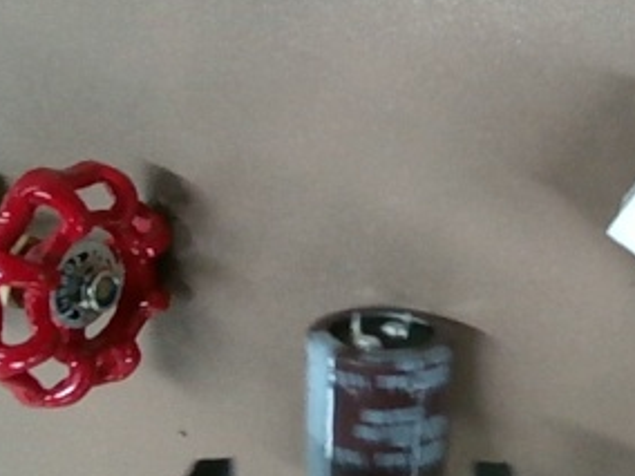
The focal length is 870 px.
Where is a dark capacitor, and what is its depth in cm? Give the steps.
Position in the image: (381, 436)
Edge pixels: (305, 439), (448, 439)
Span in pixels = 448 - 305 = 143 px
True span ≈ 2.9 cm
Depth = focal length * true span / span in pixels = 870 * 2.9 / 143 = 17.6 cm
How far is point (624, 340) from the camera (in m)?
0.174
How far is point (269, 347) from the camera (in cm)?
19.9
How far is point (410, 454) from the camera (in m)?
0.169
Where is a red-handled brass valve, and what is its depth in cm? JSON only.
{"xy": [50, 280], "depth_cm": 16.3}
